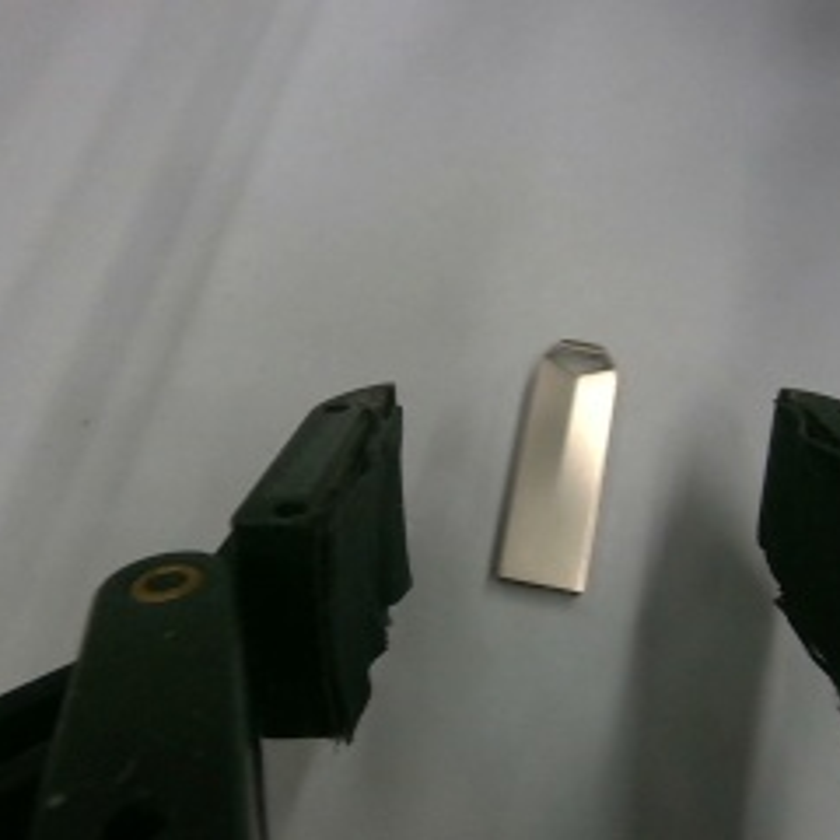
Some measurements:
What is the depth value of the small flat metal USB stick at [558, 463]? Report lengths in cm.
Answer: 11.6 cm.
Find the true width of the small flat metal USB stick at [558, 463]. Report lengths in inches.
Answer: 0.5 in.
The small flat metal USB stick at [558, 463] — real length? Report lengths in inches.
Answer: 1.6 in.
